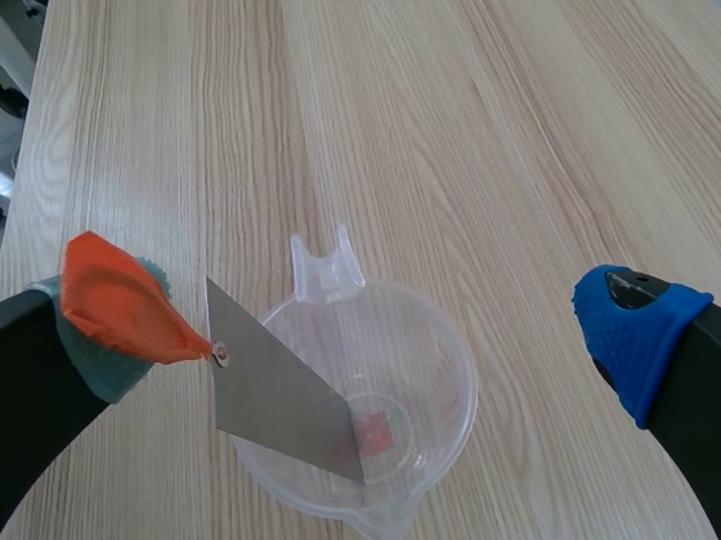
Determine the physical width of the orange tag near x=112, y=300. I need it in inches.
0.6in
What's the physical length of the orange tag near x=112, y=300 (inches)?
1.0in
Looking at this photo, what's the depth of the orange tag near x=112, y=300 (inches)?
3.4in
